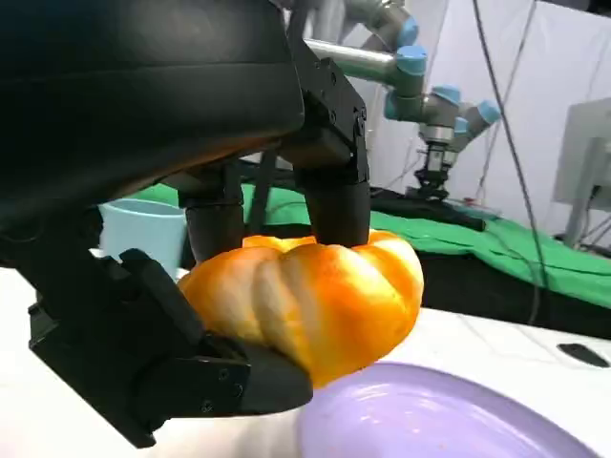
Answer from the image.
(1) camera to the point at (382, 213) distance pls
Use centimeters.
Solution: 79.7 cm.
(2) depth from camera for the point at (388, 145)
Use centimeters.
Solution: 171.4 cm.
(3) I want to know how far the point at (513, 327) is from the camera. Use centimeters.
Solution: 53.8 cm.
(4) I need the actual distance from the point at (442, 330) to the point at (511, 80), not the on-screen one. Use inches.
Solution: 58.6 in.
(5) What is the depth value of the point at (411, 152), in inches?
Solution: 68.9 in.
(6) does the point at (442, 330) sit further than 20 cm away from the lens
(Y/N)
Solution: Y.
